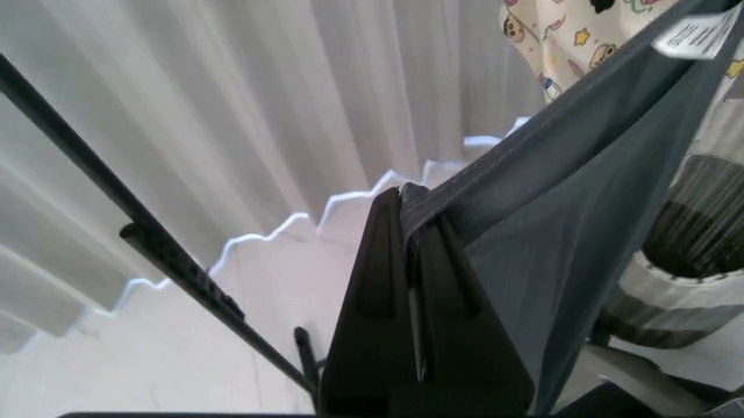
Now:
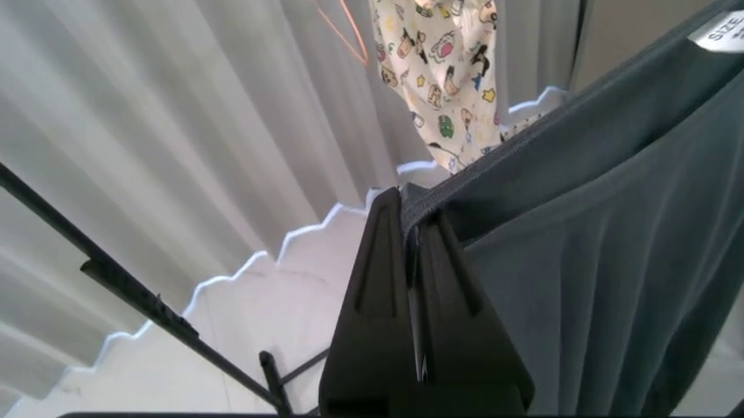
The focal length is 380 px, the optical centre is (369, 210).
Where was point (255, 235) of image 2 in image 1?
[298, 193]
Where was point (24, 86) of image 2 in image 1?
out of view
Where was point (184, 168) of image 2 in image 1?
[232, 110]
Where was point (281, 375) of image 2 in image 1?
[317, 357]
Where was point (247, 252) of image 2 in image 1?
[285, 211]
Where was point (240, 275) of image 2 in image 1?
[276, 236]
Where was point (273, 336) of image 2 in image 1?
[310, 310]
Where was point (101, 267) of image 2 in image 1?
[146, 235]
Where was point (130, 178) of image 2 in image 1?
[171, 114]
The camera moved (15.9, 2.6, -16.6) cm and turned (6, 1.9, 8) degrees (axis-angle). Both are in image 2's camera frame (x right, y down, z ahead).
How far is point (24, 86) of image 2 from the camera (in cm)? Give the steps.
Match in image 1: out of view, so can't triangulate
Estimated depth: about 92.3 cm
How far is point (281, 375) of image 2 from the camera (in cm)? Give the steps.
Match in image 1: (317, 357)
Lens distortion: small
With the camera's turn undone = (317, 357) rotated by (-6, -1.9, -8) degrees = (326, 413)
Shift in x = 326 - 281 = 45 px
Pixels from centre = 326 - 369 = -43 px
Depth = (focal length * move right - pixels from centre * move ahead) / shift = (380 * 15.9 - (-43) * (-16.6)) / 45 = (6042 - 713.8) / 45 = 5328.2 / 45 = 118.4 cm
